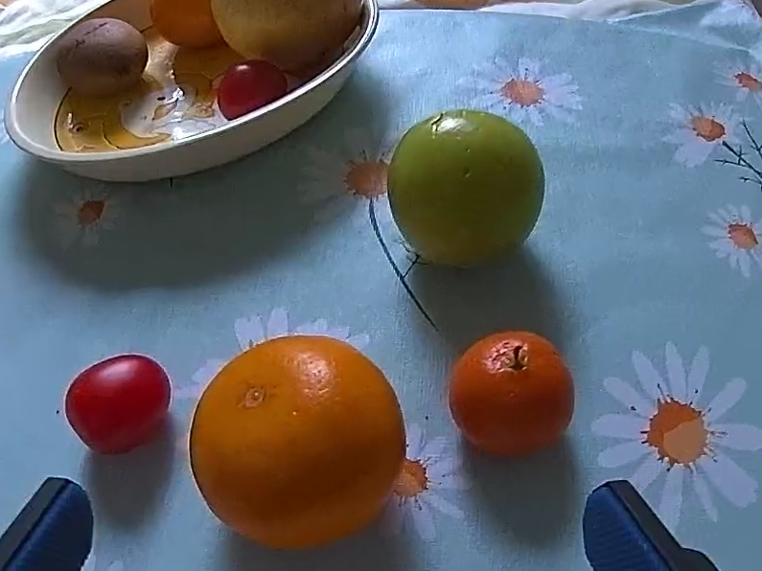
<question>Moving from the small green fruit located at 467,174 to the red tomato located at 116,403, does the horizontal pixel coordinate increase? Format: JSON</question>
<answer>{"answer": "no"}</answer>
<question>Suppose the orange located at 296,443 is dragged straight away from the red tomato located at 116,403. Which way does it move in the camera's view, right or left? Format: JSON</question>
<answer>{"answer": "right"}</answer>
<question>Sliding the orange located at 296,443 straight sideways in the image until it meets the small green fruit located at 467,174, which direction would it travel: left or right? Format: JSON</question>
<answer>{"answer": "right"}</answer>
